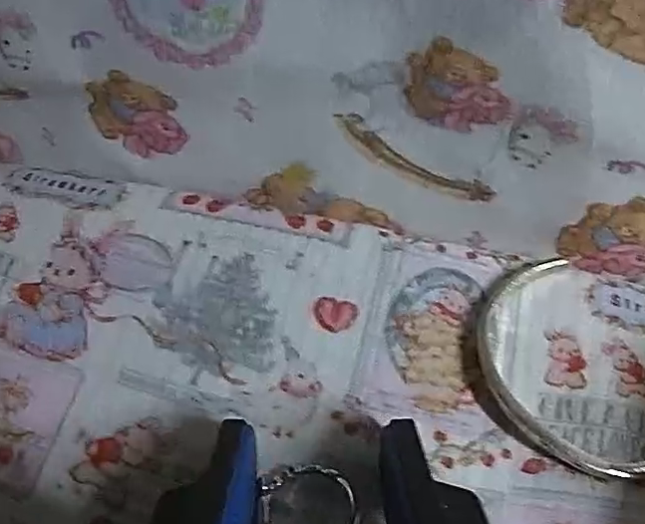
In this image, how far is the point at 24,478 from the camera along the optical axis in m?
0.120

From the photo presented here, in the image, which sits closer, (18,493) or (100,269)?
(18,493)

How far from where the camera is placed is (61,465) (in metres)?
0.123

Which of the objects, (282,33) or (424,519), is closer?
(424,519)

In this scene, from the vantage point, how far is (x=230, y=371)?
0.455 ft

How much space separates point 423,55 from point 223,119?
54 millimetres

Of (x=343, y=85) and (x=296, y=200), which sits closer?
(x=343, y=85)

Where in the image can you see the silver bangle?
(603, 372)

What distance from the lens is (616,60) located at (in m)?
0.105

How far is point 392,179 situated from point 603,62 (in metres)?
0.061

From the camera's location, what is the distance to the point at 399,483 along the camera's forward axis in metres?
0.096

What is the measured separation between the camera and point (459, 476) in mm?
123

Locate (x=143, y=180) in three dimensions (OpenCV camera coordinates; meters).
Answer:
(-0.052, -0.024, 0.172)

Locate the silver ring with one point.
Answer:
(309, 508)

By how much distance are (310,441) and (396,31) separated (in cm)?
8.8

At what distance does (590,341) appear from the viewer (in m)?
0.140

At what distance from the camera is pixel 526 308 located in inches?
5.81

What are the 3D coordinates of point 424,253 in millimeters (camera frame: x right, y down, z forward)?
(26, -2, 158)

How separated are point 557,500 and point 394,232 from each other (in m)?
0.080
